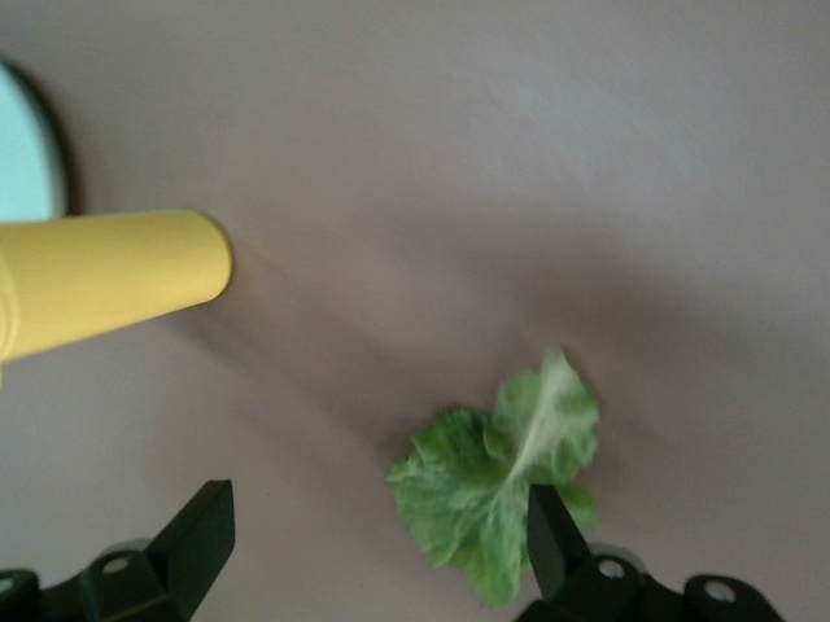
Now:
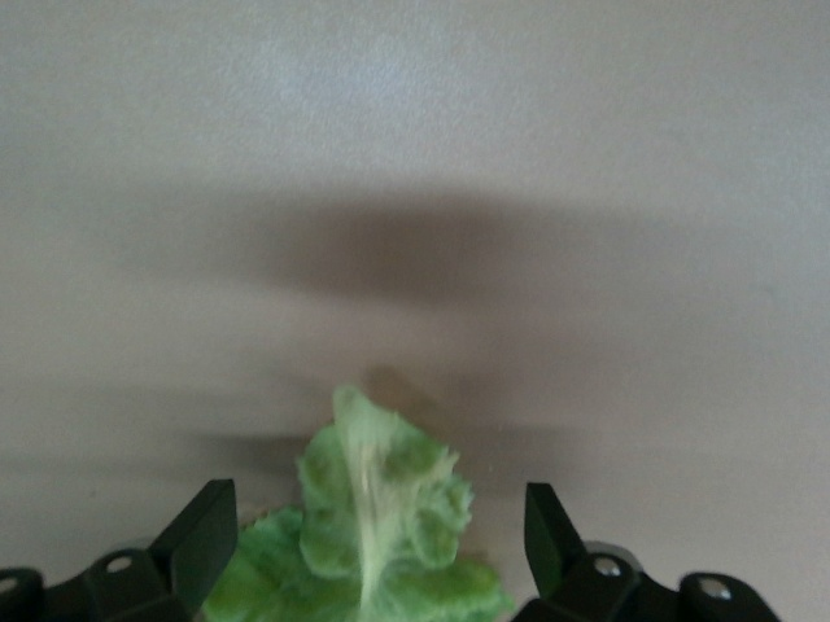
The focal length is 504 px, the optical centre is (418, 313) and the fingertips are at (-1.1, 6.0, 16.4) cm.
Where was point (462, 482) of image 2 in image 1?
[593, 433]
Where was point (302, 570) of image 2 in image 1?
[474, 449]
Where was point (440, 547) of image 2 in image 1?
[566, 467]
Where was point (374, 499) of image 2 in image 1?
[544, 419]
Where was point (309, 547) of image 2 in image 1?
[487, 436]
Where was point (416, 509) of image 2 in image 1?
[562, 438]
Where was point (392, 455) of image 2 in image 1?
[565, 397]
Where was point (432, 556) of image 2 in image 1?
[559, 471]
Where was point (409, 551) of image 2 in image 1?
[547, 461]
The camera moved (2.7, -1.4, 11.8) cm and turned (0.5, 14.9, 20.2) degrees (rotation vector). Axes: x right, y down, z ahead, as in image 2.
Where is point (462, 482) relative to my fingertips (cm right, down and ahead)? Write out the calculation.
In image 1: (593, 433)
Lens distortion: small
Without the rotation = (593, 433) rotated by (-0.5, -14.9, -20.2) degrees = (487, 388)
Parallax in y = 388 - 482 = -94 px
Pixels from centre = 388 - 313 = 75 px
Depth = (focal length * move down - pixels from centre * move ahead) / parallax = (504 * (-1.4) - 75 * 11.8) / (-94) = (-705.6 - 885) / (-94) = -1590.6 / (-94) = 16.9 cm
Right of the camera = (x - centre x) * depth / focal length = (462 - 418) * 16.9 / 504 = 1.5 cm
Down from the camera = (y - centre y) * depth / focal length = (482 - 313) * 16.9 / 504 = 5.7 cm
Offset = (right, down, depth) - fingertips = (1.5, 5.7, 16.9) - (-1.1, 6.0, 16.4) = (2.6, -0.3, 0.5) cm
Between the fingers? maybe
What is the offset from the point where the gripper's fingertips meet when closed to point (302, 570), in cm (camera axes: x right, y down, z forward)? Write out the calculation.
In image 1: (474, 449)
Lens distortion: small
Without the rotation = (474, 449) rotated by (-0.5, -14.9, -20.2) degrees = (389, 448)
Parallax in y = 448 - 570 = -122 px
Pixels from centre = 448 - 313 = 135 px
Depth = (focal length * move down - pixels from centre * move ahead) / parallax = (504 * (-1.4) - 135 * 11.8) / (-122) = (-705.6 - 1593) / (-122) = -2298.6 / (-122) = 18.8 cm
Right of the camera ~ -4.4 cm
Down from the camera ~ 9.7 cm
Offset = (right, down, depth) - fingertips = (-4.4, 9.7, 18.8) - (-1.1, 6.0, 16.4) = (-3.3, 3.7, 2.4) cm
Between the fingers? no
